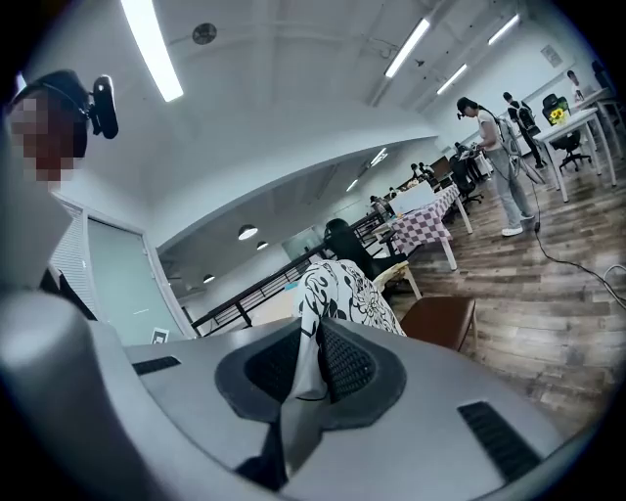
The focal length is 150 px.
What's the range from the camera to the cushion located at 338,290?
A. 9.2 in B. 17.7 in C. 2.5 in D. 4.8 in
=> D
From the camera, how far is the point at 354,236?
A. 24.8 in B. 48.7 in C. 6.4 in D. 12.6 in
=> B
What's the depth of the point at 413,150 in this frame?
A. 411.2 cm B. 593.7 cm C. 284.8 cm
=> A
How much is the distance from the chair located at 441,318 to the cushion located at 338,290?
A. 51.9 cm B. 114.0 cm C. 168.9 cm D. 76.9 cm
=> D
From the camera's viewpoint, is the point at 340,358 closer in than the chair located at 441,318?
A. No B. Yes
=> B
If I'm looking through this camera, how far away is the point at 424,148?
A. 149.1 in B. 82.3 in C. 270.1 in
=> A
